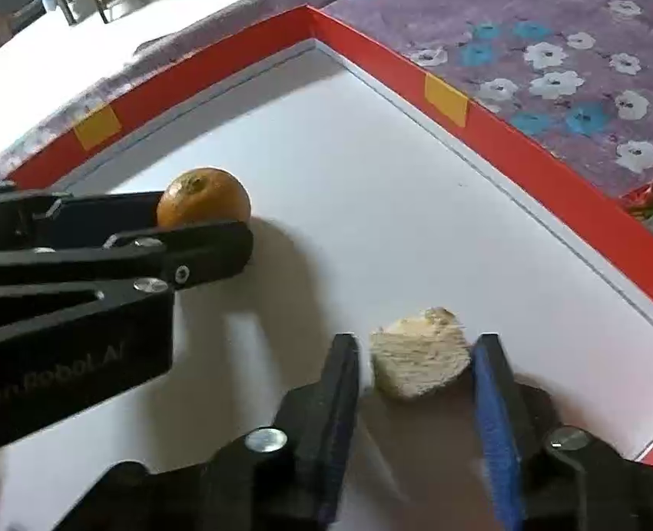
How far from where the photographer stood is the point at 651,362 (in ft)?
0.36

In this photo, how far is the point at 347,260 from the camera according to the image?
0.16 m

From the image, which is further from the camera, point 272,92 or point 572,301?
point 272,92

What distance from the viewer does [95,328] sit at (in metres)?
0.07

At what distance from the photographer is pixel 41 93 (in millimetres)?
2164

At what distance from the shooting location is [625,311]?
0.12 metres

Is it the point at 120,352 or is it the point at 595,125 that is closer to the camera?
the point at 120,352

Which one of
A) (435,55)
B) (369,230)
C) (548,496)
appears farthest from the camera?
(435,55)

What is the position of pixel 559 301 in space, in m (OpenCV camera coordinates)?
(0.069, 0.012, 0.130)

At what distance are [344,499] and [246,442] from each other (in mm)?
49

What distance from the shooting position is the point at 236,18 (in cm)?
29.3

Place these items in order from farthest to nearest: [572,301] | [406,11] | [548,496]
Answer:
[406,11]
[572,301]
[548,496]

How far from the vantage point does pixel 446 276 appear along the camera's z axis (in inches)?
5.74

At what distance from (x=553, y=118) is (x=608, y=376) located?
0.12 m

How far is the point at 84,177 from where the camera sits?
0.774ft

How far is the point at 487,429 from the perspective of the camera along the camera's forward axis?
9.0 cm

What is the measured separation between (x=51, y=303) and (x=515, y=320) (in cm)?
12.0

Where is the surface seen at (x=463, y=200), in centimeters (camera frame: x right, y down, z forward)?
(4.8, -2.3, 16.2)

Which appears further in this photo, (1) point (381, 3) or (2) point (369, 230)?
(1) point (381, 3)

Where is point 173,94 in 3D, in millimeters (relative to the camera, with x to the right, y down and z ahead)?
(-87, -91, 240)

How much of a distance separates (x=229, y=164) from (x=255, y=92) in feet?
0.18

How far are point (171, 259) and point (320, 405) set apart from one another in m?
0.06

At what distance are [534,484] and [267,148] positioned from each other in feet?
0.57
